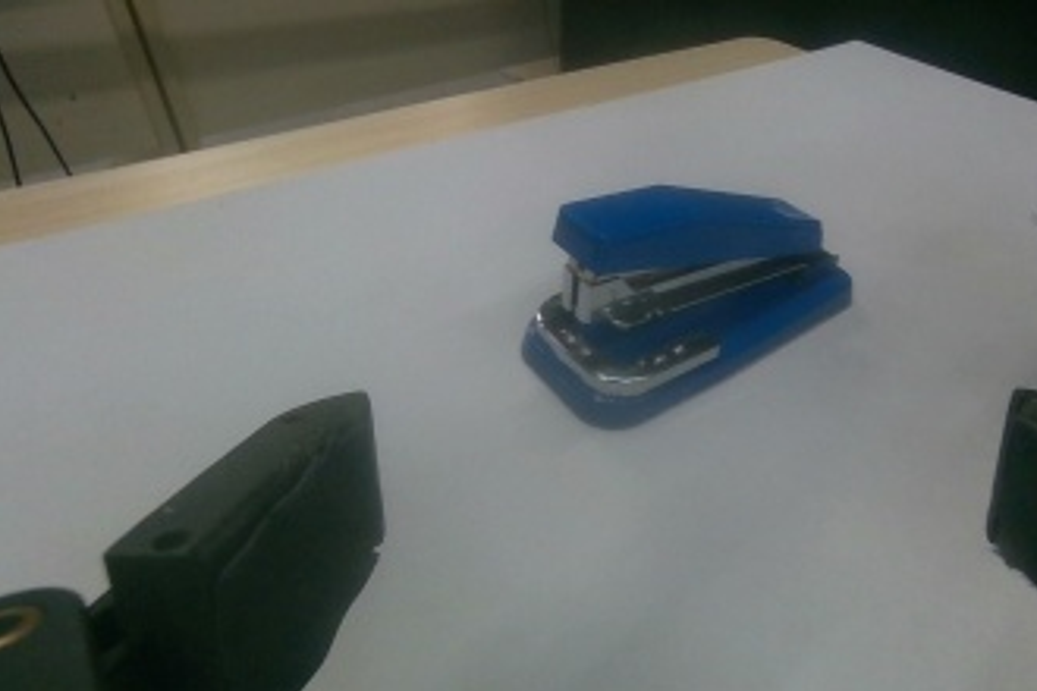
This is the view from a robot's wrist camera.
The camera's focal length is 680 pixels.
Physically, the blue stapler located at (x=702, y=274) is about 111 millimetres in length.
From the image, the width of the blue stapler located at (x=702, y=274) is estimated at 71 millimetres.
